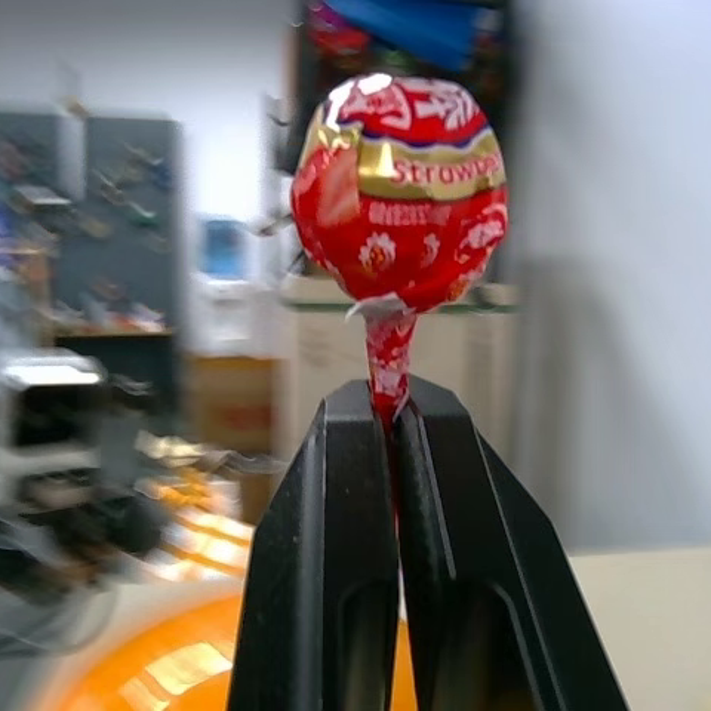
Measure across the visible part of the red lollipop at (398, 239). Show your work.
True size ≈ 2.9 cm
Edges: (327, 271), (505, 192)
Apparent size = √((505 - 327)² + (271 - 192)²) = 195 px
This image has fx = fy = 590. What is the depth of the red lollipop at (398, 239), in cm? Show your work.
Depth = focal length × true size / apparent size = 590 × 2.9 / 195 = 8.8 cm
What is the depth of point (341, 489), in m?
0.07
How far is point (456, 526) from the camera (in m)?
0.06
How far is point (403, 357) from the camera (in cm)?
8.7
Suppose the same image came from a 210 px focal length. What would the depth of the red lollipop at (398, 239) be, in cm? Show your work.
Depth = focal length × true size / apparent size = 210 × 2.9 / 195 = 3.1 cm
